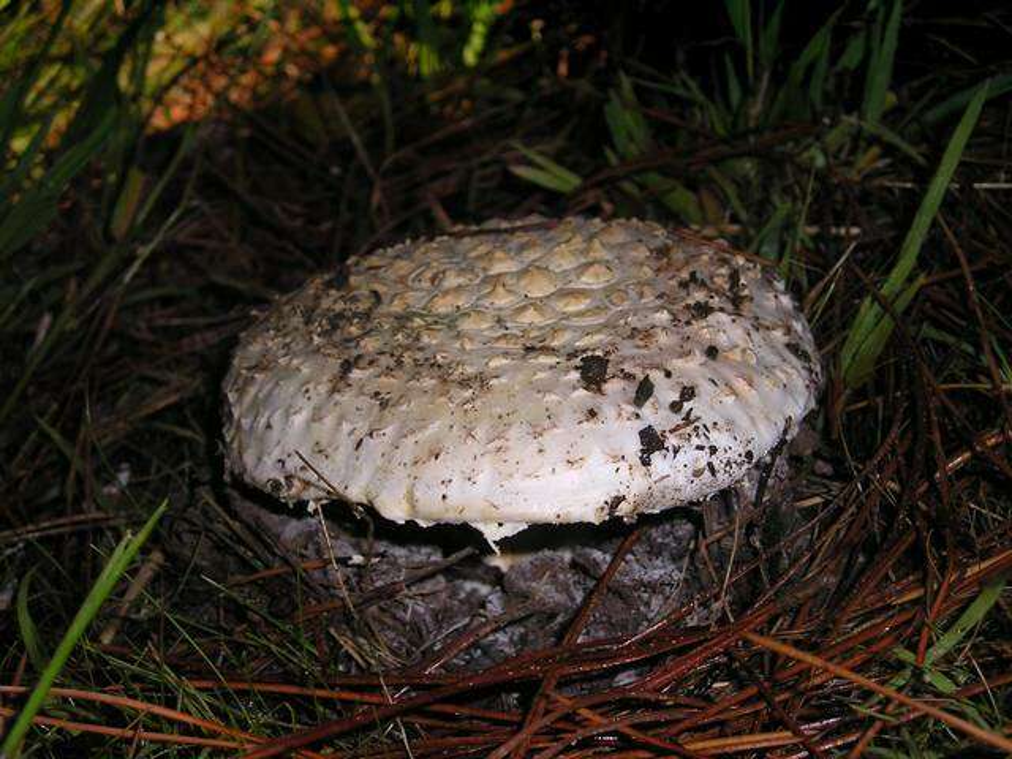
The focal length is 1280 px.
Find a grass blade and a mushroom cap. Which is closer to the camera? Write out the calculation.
Grass blade: pixel (910, 253), depth ≈ 30.8 cm
Mushroom cap: pixel (524, 375), depth ≈ 25.4 cm
Compare the depths: 25.4 < 30.8
Closer: mushroom cap
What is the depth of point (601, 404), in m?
0.25
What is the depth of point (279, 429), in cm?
26.6
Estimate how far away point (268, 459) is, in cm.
26.6
